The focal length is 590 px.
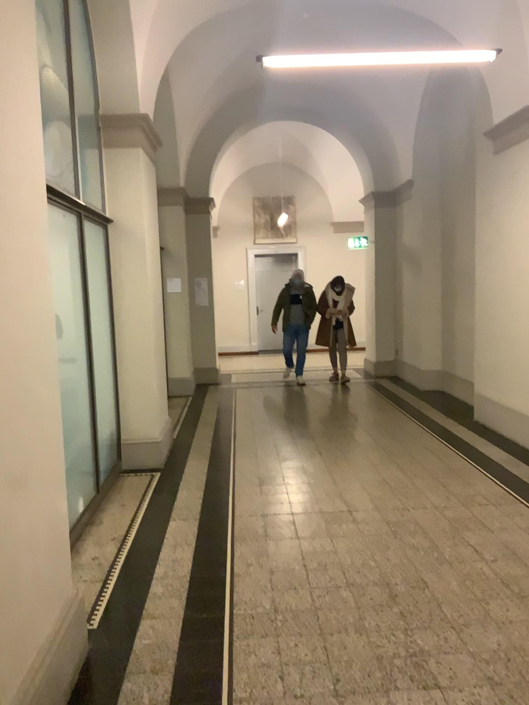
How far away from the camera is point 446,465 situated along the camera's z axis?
4855 millimetres

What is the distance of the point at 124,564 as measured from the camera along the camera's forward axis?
3367 millimetres

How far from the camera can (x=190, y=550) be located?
3512 mm

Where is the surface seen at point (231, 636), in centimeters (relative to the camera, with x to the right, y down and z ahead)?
(-14, 132, 266)

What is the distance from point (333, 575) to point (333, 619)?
41 centimetres

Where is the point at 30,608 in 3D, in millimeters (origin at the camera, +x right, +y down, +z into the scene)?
(-792, 897, 1996)

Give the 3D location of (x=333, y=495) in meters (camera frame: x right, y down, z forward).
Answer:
(0.51, 1.11, 4.31)

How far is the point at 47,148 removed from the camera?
12.4 feet

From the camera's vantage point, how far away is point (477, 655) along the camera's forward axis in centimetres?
245

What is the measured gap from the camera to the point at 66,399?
3838 millimetres

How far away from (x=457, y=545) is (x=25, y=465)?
2.56 metres

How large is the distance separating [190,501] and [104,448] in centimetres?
100

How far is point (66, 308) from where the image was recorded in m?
3.80

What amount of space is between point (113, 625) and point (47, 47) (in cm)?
331

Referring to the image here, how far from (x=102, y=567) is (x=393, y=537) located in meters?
1.74

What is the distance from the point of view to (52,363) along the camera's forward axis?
2.14m

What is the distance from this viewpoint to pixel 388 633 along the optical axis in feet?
8.65
